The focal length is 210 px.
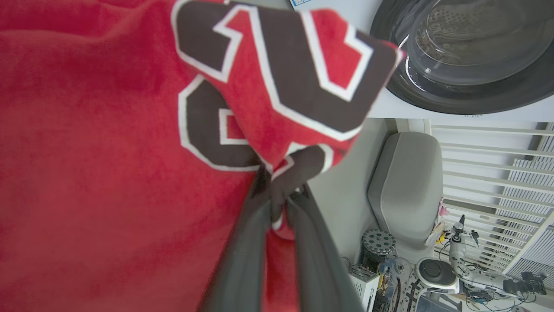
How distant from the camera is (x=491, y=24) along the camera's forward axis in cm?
42.0

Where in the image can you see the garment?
(107, 173)

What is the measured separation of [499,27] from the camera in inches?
16.27

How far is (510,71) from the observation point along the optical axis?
0.416 meters

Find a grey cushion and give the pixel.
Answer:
[407,186]

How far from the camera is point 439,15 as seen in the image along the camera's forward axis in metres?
0.457
